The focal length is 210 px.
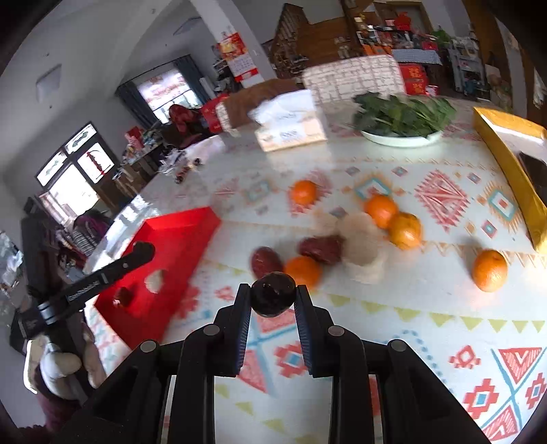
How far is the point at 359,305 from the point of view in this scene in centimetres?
15.7

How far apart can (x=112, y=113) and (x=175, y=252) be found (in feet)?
20.221

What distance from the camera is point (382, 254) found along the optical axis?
146mm

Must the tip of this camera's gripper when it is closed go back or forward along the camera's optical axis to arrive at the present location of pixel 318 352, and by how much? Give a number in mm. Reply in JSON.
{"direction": "back", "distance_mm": 61}

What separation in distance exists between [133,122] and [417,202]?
6.380 m

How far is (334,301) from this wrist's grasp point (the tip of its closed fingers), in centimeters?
7.1

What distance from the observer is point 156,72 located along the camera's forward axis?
13.860 ft

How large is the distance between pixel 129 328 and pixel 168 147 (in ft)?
12.190

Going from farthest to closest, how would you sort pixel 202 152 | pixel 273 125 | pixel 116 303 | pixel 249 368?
pixel 202 152, pixel 273 125, pixel 116 303, pixel 249 368

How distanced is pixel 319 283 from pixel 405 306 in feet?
0.270

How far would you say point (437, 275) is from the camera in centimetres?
13.6

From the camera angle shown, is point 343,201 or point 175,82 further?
point 175,82

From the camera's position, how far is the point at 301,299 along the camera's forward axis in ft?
0.340

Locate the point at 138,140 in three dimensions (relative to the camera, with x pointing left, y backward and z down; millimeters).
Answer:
(2669, -3342, -1942)

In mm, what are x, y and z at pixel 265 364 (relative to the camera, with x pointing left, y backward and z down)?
(4, -156, 110)

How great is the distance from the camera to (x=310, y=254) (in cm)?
19.0

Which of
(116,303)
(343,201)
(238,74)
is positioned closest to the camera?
(343,201)

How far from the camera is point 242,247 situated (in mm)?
269

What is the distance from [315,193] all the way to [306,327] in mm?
198

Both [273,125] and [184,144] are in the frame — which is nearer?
[273,125]

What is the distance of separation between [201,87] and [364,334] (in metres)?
7.816

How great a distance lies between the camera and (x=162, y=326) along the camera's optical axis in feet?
0.727

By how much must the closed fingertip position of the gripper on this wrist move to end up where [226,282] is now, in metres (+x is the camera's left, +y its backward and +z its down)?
(0.052, -0.110, 0.019)

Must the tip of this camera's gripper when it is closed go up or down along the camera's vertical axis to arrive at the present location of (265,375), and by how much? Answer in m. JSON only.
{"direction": "down", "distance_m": 0.081}

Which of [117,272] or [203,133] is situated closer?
[117,272]

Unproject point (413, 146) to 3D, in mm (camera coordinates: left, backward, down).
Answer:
(-223, -249, -140)

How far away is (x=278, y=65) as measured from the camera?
248.8cm
